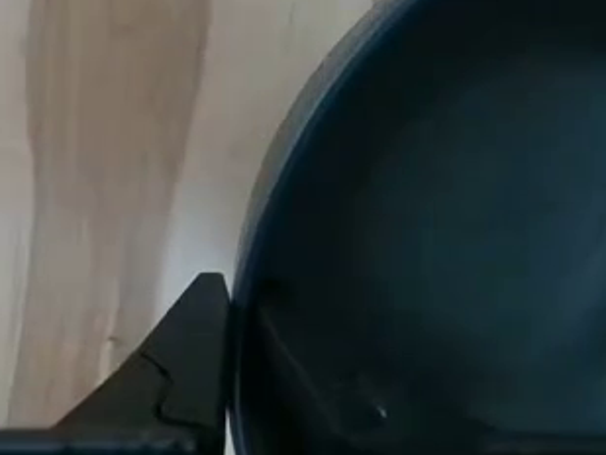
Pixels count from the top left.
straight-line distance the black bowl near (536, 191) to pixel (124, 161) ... 9.2 centimeters
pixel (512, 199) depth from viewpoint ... 13.8 centimeters
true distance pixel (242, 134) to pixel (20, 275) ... 6.8 centimeters
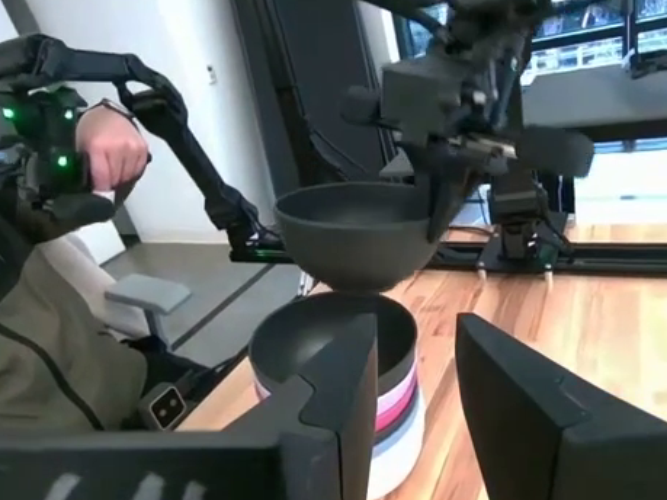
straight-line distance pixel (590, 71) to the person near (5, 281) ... 151.0 centimeters
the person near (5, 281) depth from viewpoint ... 85.1 centimeters
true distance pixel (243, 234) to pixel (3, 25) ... 345.0 centimeters
